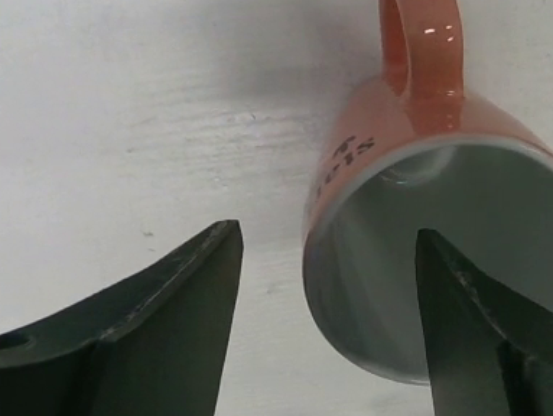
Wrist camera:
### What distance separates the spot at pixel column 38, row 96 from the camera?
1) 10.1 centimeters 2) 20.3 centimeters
2

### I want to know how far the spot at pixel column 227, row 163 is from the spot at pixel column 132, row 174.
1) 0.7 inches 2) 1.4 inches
2

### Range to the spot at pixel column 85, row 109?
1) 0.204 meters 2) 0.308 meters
1

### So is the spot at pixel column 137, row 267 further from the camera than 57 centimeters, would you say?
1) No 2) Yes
1

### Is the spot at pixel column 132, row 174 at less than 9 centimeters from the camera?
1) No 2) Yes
1

